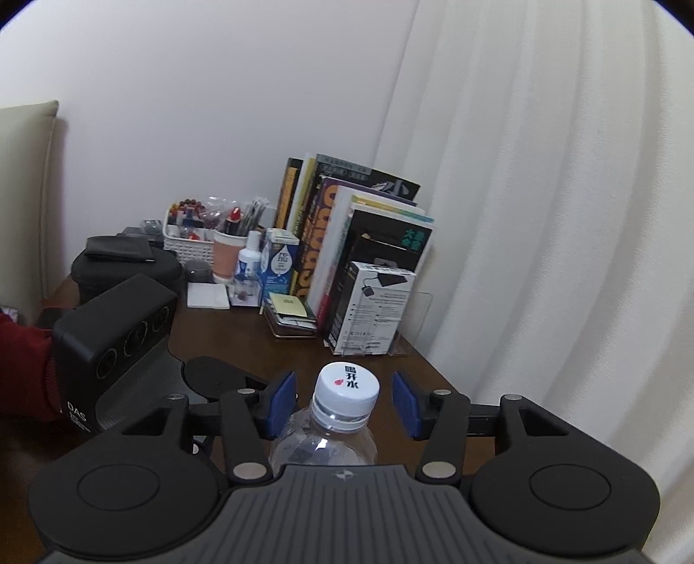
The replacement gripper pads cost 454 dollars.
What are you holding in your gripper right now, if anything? Nothing; the fingers are open around the bottle.
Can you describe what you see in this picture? A gripper with blue-tipped fingers faces a white-capped clear bottle, with books, boxes and small supplies on a dark table by a white curtain.
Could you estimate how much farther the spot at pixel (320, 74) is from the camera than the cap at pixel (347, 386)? 55.0 centimetres
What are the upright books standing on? The books are standing on the dark brown table.
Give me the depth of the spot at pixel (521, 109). 41.9 centimetres
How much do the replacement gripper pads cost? The replacement gripper pads cost 454 dollars.
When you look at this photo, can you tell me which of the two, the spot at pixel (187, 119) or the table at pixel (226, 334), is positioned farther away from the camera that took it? the spot at pixel (187, 119)
